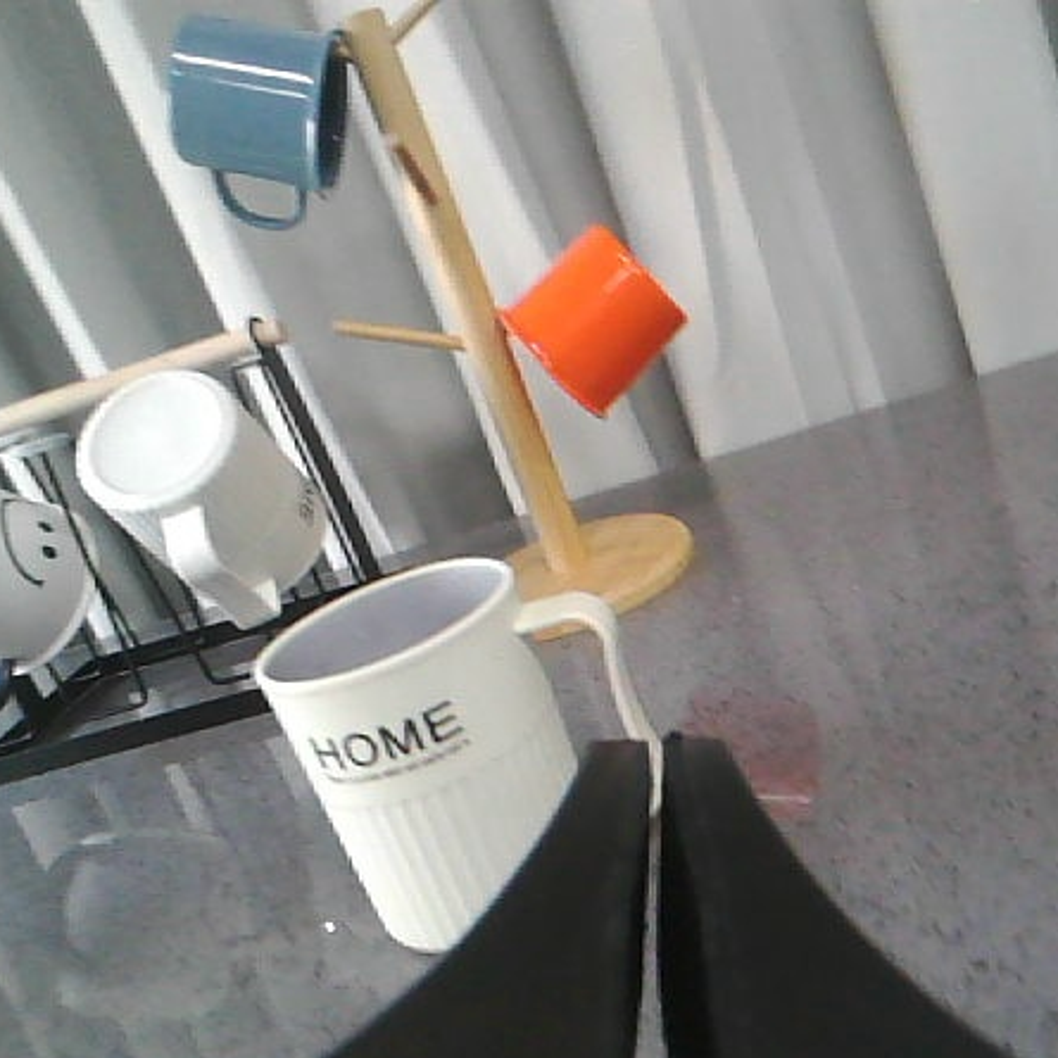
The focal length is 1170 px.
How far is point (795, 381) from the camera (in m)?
0.745
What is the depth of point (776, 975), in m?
0.072
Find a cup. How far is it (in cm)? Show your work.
Pixel: (189, 474)
Edge pixels: (109, 399), (300, 574)
Size in the image = √((300 - 109)² + (574 - 399)²) = 259 px
True size ≈ 12.0 cm
Depth = focal length · true size / size in the image = 1170 · 12.0 / 259 = 54.2 cm
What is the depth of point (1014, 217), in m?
0.703
